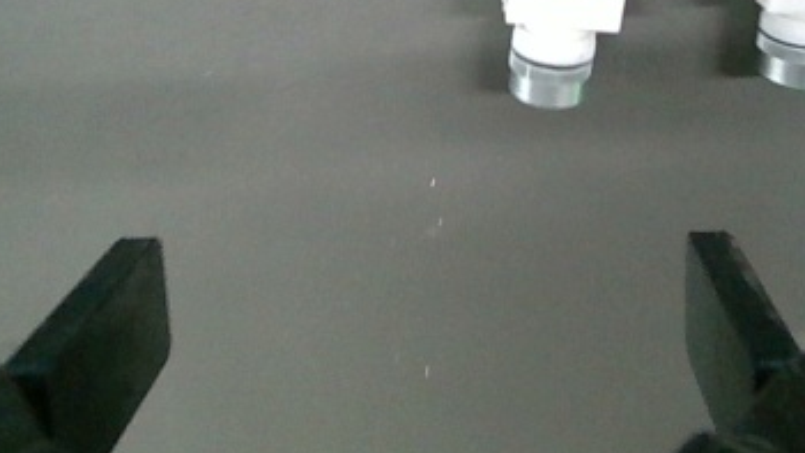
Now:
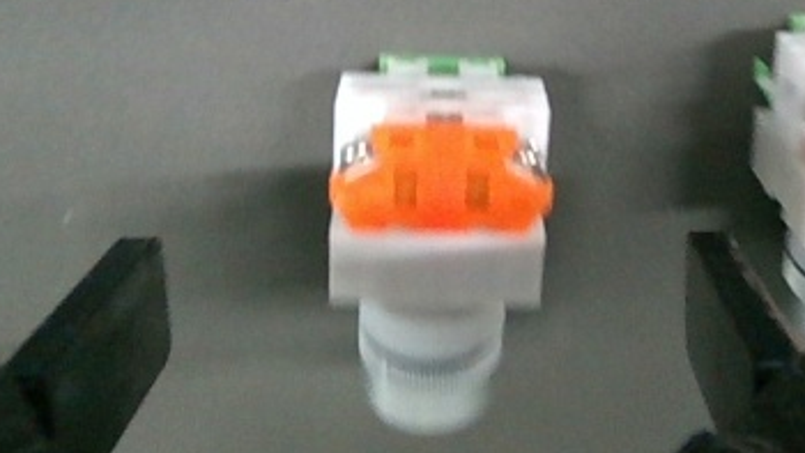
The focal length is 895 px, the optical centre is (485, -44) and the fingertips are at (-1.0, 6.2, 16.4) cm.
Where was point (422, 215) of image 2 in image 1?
out of view
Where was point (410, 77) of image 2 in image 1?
out of view
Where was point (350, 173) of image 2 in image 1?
out of view
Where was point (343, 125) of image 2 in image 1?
out of view
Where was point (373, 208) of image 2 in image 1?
out of view
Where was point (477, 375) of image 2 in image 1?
[578, 75]
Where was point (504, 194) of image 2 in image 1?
out of view
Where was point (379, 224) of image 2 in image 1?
out of view
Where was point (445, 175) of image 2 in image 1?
out of view
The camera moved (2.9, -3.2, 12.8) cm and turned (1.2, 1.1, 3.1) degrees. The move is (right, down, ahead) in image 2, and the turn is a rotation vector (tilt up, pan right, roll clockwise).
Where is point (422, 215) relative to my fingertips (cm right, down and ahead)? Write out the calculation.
Same point in image 1: out of view, so can't triangulate
Estimated depth ≈ 14.7 cm
Right of the camera = (x - centre x) * depth / focal length = (422 - 485) * 14.7 / 895 = -1.0 cm
Down from the camera = (y - centre y) * depth / focal length = (215 - (-44)) * 14.7 / 895 = 4.3 cm
From the fingertips = (right, down, depth) - fingertips = (-1.0, 4.3, 14.7) - (-1.0, 6.2, 16.4) = (0.0, -1.9, -1.7) cm
Between the fingers? no
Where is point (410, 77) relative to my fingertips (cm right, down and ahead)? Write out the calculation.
Same point in image 1: out of view, so can't triangulate
Estimated depth ≈ 16.2 cm
Right of the camera = (x - centre x) * depth / focal length = (410 - 485) * 16.2 / 895 = -1.4 cm
Down from the camera = (y - centre y) * depth / focal length = (77 - (-44)) * 16.2 / 895 = 2.2 cm
From the fingertips = (right, down, depth) - fingertips = (-1.4, 2.2, 16.2) - (-1.0, 6.2, 16.4) = (-0.4, -4.0, -0.2) cm
Between the fingers? no
